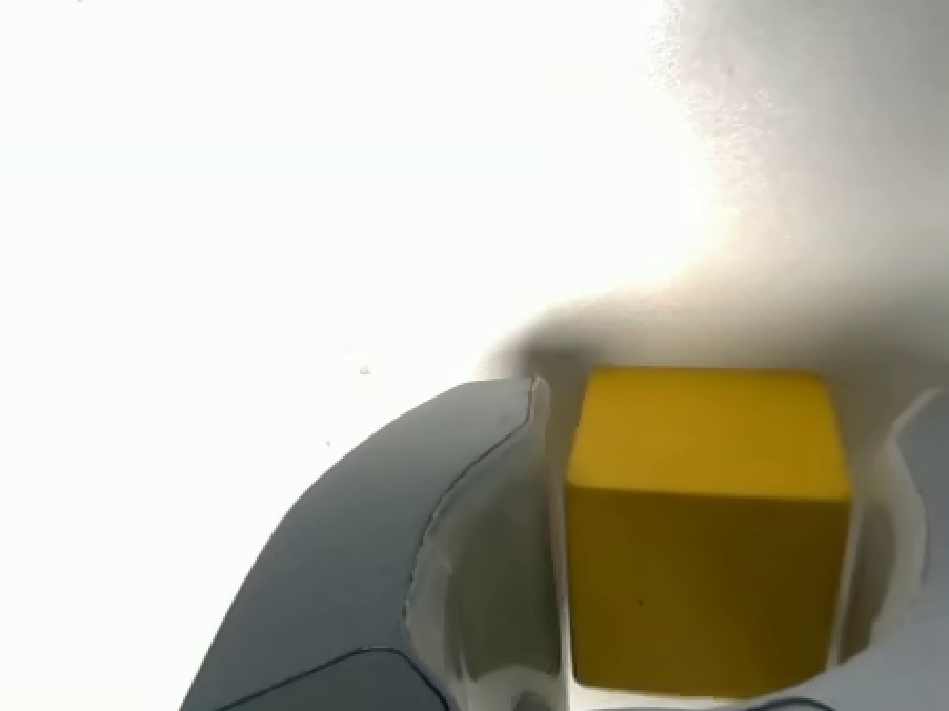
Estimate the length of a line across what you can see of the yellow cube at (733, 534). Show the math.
True size ≈ 3.8 cm
Opposite edges: (568, 530), (845, 537)
Apparent size = √((845 − 568)² + (537 − 530)²) = 277 px
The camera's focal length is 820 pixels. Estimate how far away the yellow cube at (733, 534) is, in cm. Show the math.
Distance = focal length × true size / apparent size = 820 × 3.8 / 277 = 11.2 cm
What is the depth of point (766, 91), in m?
0.12
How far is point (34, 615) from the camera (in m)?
0.22
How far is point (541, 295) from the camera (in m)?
0.14
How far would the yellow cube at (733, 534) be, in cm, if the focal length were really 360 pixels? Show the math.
Distance = focal length × true size / apparent size = 360 × 3.8 / 277 = 4.9 cm
